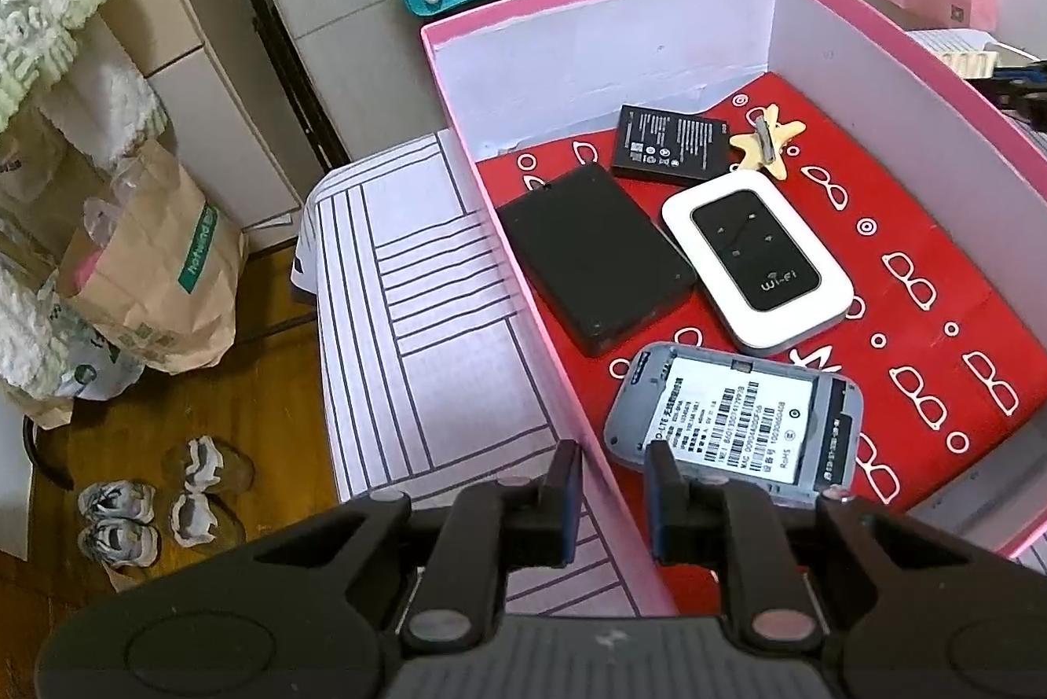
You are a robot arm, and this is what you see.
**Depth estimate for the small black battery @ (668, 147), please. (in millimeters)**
321

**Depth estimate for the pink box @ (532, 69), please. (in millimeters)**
290

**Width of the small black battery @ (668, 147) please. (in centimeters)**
6.5

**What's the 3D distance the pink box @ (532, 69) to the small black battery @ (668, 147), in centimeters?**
8.7

